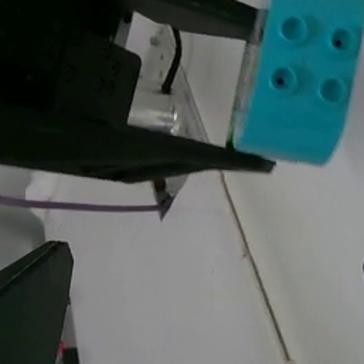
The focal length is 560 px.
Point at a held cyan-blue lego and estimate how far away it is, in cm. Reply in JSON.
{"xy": [302, 67], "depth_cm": 17.8}
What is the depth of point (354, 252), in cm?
38.5
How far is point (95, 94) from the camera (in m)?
0.243
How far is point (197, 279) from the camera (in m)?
0.571
